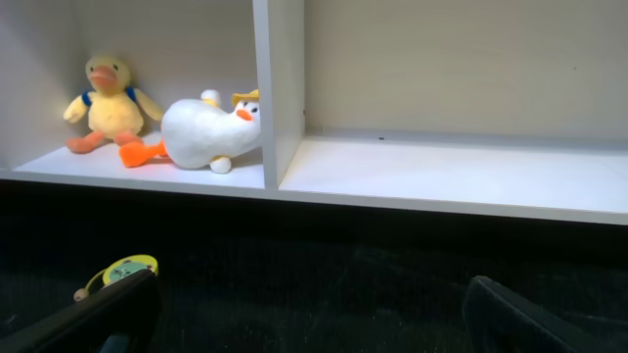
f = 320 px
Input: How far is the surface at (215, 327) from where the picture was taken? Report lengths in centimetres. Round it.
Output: Depth: 28 cm.
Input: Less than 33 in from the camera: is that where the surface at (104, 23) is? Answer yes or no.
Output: yes
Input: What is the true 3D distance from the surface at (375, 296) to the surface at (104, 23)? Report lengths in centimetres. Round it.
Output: They're about 50 cm apart.
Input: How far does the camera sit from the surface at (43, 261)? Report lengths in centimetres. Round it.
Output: Roughly 37 cm from the viewpoint.
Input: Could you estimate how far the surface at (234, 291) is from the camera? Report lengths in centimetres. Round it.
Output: 32 cm, roughly.
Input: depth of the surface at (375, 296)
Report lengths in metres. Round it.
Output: The depth is 0.31 m.
